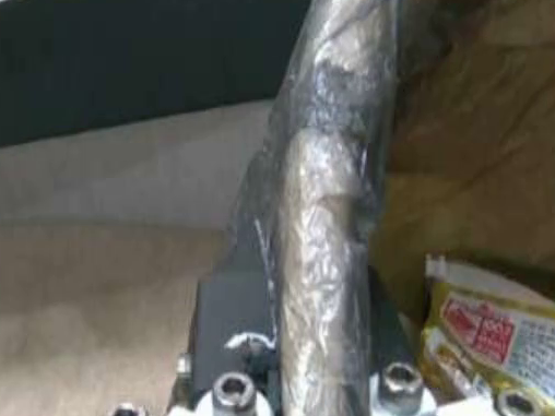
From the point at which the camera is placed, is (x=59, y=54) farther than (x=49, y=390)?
No

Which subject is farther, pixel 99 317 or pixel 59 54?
pixel 99 317

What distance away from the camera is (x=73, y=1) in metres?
0.388

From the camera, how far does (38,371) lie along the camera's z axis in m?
0.582

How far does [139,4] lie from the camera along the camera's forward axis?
0.411 metres

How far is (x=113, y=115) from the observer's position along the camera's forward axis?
0.457m

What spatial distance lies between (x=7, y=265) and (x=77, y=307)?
5.27 inches

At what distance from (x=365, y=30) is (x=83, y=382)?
0.532 m

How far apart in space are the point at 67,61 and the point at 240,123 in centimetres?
17.5

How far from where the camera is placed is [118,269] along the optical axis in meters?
0.633

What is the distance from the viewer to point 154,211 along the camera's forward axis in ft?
1.906

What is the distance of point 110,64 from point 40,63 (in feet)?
0.181

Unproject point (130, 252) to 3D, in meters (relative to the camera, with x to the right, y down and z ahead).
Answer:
(-0.176, 0.040, 0.617)

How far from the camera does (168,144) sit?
1.730ft

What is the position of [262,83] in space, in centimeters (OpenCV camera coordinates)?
(-1.5, -8.5, 49.8)

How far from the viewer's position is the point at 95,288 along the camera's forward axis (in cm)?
63.2

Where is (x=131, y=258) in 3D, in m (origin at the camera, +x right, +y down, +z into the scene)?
(-0.176, 0.045, 0.622)

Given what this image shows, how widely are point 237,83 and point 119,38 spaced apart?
0.114 meters

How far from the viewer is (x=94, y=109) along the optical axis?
445 millimetres

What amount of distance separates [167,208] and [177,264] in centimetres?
7.2
